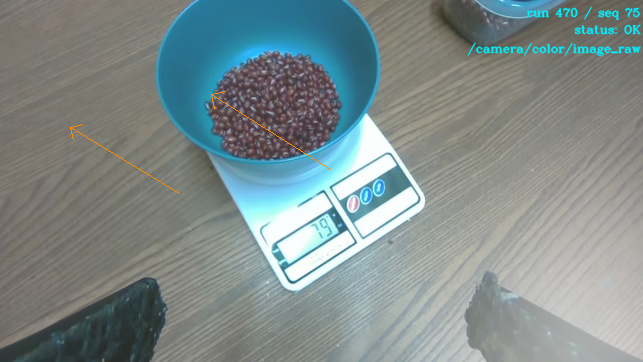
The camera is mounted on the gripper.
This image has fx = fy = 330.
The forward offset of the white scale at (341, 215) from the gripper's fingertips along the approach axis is 18.1 centimeters.
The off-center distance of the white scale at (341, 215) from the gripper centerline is 1.7 centimeters right.
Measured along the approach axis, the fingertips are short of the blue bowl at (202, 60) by 23.3 centimeters.
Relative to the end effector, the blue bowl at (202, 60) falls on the left.
